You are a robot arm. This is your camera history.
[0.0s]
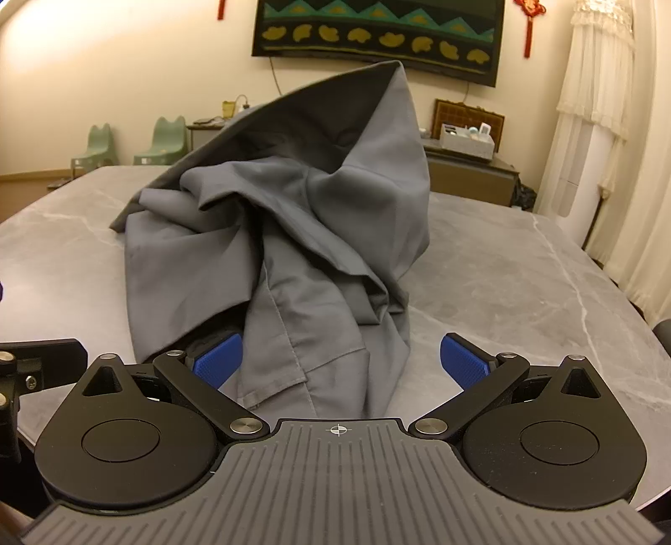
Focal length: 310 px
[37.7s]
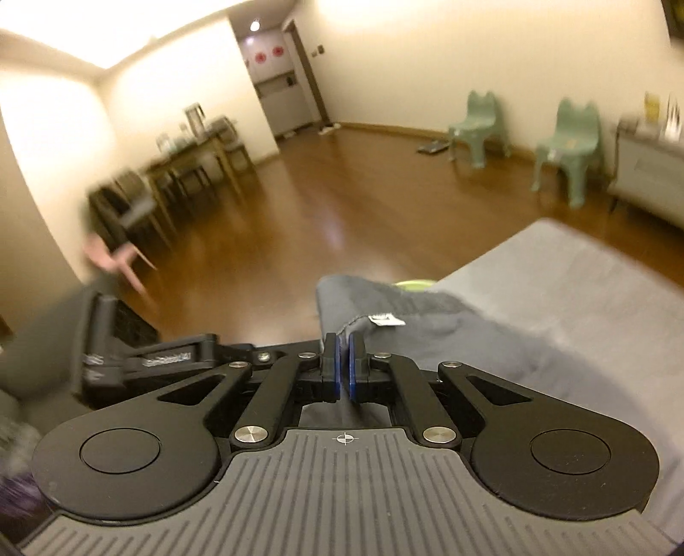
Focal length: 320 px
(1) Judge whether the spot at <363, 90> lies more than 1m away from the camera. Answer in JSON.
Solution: {"answer": true}
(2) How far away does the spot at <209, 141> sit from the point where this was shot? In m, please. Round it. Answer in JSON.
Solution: {"answer_m": 3.0}
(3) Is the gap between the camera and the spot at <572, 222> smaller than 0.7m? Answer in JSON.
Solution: {"answer": false}
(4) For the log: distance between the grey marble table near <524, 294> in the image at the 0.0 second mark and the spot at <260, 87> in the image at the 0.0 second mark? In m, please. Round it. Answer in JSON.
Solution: {"answer_m": 1.9}
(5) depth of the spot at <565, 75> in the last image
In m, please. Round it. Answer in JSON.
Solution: {"answer_m": 1.2}
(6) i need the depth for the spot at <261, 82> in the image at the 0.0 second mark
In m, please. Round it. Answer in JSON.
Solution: {"answer_m": 1.7}
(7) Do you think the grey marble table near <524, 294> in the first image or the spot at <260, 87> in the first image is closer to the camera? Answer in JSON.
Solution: {"answer": "grey marble table near <524, 294> in the first image"}
